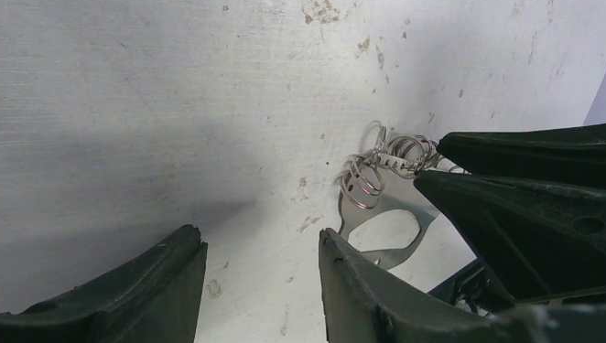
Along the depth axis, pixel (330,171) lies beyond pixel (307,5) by 4.9 cm.
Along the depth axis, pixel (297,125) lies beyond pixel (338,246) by 5.5 cm.
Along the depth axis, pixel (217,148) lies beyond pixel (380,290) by 5.9 cm.
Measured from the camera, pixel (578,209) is 16.4 cm away.
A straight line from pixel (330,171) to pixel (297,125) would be 3.9 cm long.
